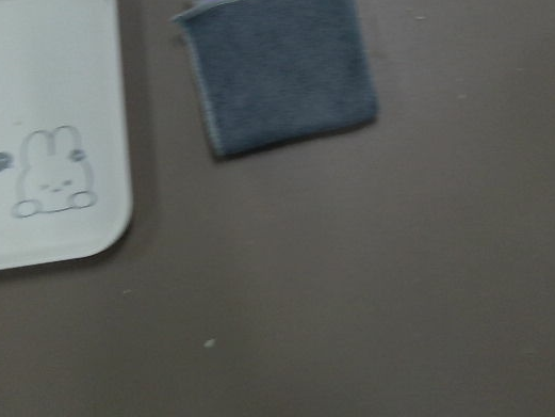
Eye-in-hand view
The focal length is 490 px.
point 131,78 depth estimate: 36.7 cm
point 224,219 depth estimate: 35.1 cm
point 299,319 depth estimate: 33.9 cm
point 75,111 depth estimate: 36.5 cm
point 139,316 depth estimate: 34.5 cm
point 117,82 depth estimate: 36.6 cm
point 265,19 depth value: 35.8 cm
